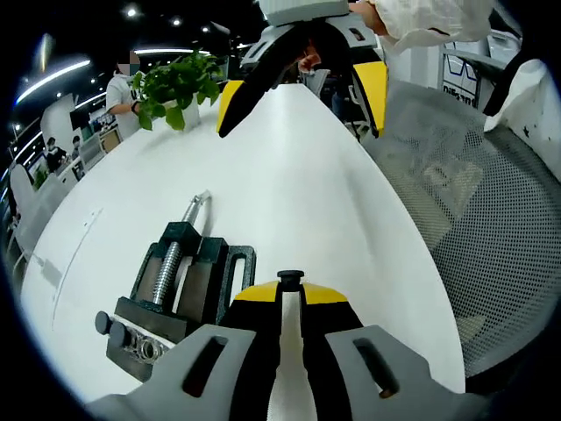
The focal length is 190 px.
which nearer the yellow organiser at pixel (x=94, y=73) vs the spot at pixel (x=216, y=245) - Not visible.
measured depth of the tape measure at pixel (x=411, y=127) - Not in the image.
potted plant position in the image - (x=171, y=83)
